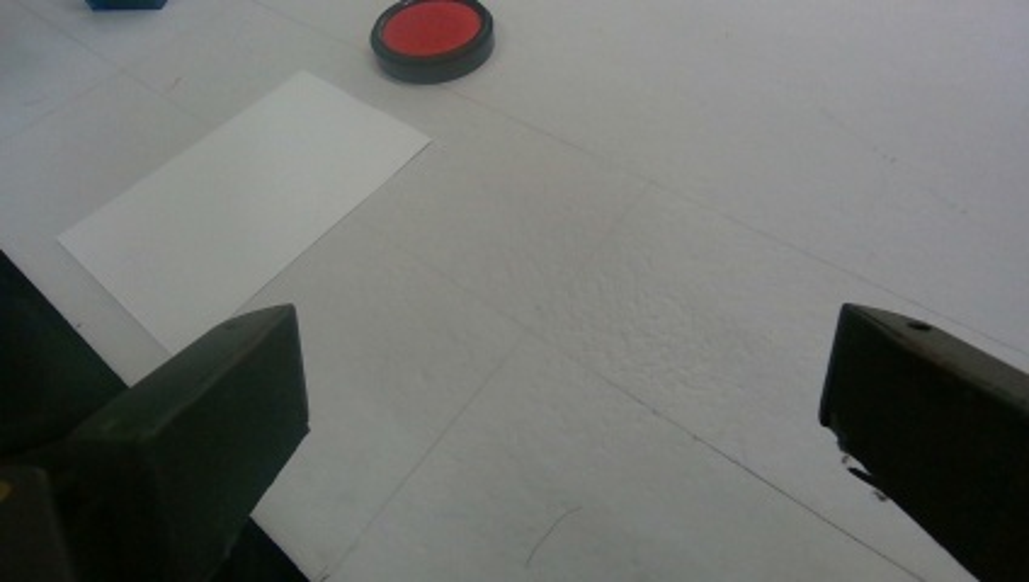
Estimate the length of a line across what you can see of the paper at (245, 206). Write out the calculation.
Physical span ~ 14.8 cm
Edges: (115, 296), (384, 113)
Apparent span = sqrt((384 - 115)**2 + (296 - 113)**2) = 325 px
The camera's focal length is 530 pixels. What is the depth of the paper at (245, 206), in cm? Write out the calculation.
Distance = focal length * physical span / apparent span = 530 * 14.8 / 325 = 24.1 cm
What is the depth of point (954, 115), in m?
0.244
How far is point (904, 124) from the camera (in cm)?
24.3
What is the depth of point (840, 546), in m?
0.154
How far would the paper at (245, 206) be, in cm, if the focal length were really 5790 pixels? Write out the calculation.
Distance = focal length * physical span / apparent span = 5790 * 14.8 / 325 = 263.7 cm
